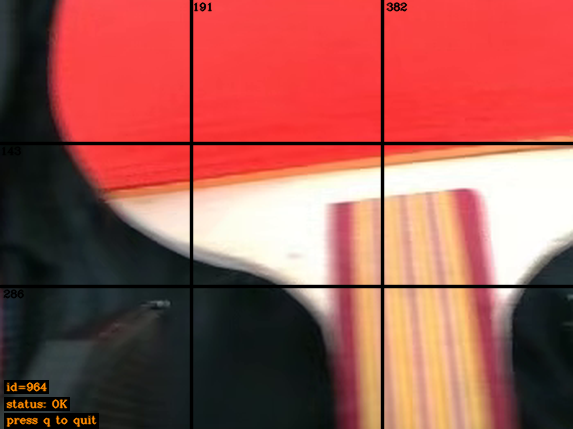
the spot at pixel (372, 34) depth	13.1 cm
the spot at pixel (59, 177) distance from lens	14.8 cm
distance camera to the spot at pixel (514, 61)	12.6 cm
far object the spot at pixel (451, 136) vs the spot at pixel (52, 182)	the spot at pixel (52, 182)
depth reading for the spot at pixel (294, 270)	11.1 cm
